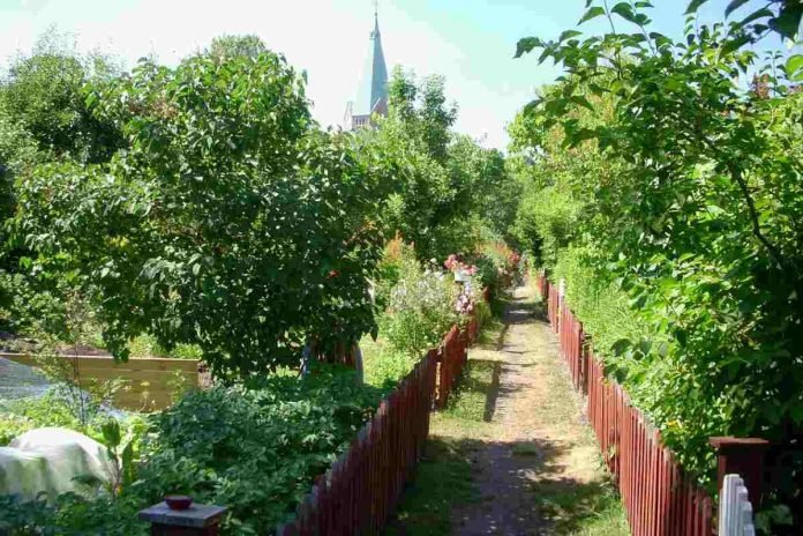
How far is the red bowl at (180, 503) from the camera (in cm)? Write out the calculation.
Endpoints: (164, 501), (192, 501)
Actual size ≈ 9.8 cm
Size in pixels = 192 − 164 = 28 px
Focal length ≈ 810 px
Depth = focal length × actual size ÷ size in pixels = 810 × 9.8 ÷ 28 = 283.5 cm
